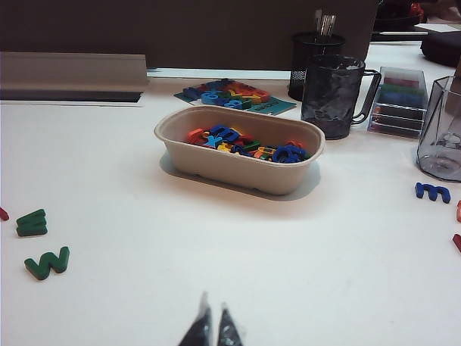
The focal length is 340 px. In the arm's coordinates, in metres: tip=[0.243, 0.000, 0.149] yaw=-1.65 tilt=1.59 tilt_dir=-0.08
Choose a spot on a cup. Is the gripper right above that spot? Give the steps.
Cup: at (334, 76)
Going straight down, the gripper lands: below the image
Offset right in the image ≈ 0.113 m
Offset up in the image ≈ 0.383 m
Image right, in the arm's axes = (cos(yaw), sin(yaw)) = (cos(-1.65), sin(-1.65)) = (-0.079, -0.997)
Image up, in the arm's axes = (-sin(yaw), cos(yaw)) = (0.997, -0.079)
Move = offset right × image right + offset up × image up = 0.113 × (-0.079, -0.997) + 0.383 × (0.997, -0.079) = (0.373, -0.143) m
New position = tip + move = (0.243, 0.000) + (0.373, -0.143) = (0.616, -0.143) m
Distance to move = √(0.373² + (-0.143)²) = 0.399 m
Lined up (within 0.02 m)? 0.399 ≥ 0.02, so no
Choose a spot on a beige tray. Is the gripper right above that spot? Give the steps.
Beige tray: at (275, 178)
Going straight down, the gripper lands: below the image
Offset right in the image ≈ 0.034 m
Offset up in the image ≈ 0.236 m
Image right, in the arm's axes = (cos(yaw), sin(yaw)) = (cos(-1.65), sin(-1.65)) = (-0.079, -0.997)
Image up, in the arm's axes = (-sin(yaw), cos(yaw)) = (0.997, -0.079)
Move = offset right × image right + offset up × image up = 0.034 × (-0.079, -0.997) + 0.236 × (0.997, -0.079) = (0.233, -0.053) m
New position = tip + move = (0.243, 0.000) + (0.233, -0.053) = (0.476, -0.053) m
Distance to move = √(0.233² + (-0.053)²) = 0.239 m
Lined up (within 0.02 m)? 0.239 ≥ 0.02, so no
